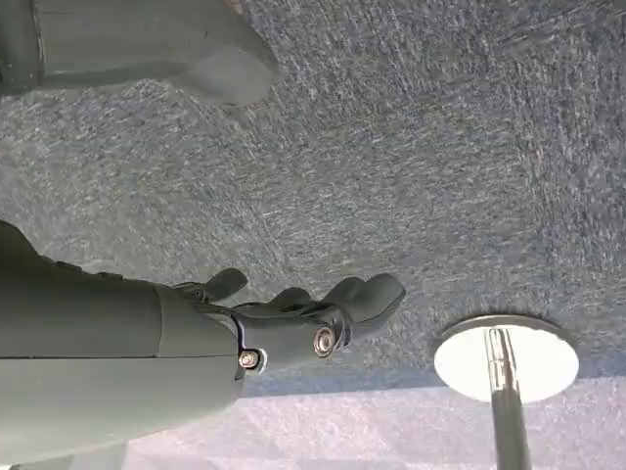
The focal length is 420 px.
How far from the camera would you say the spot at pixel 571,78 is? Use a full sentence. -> The camera sees the spot at pixel 571,78 at a depth of 61.4 centimetres.
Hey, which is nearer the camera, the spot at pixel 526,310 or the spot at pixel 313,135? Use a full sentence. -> Between the spot at pixel 526,310 and the spot at pixel 313,135, the one that comes first in depth is the spot at pixel 313,135.
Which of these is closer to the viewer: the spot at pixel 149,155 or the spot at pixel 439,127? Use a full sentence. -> Between the spot at pixel 149,155 and the spot at pixel 439,127, the one closer to the camera is the spot at pixel 439,127.
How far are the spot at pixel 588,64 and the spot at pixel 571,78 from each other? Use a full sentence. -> The spot at pixel 588,64 and the spot at pixel 571,78 are 2.4 centimetres apart.
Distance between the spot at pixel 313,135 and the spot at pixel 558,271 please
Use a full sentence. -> As the crow flies, the spot at pixel 313,135 to the spot at pixel 558,271 is 54.0 centimetres.
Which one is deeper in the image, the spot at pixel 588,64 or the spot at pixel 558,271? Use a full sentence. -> Looking at the spot at pixel 558,271 and the spot at pixel 588,64, the one further back is the spot at pixel 558,271.
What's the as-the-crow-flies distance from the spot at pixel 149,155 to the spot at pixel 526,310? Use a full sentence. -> In the real scene, the spot at pixel 149,155 and the spot at pixel 526,310 are separated by 84.9 centimetres, point to point.
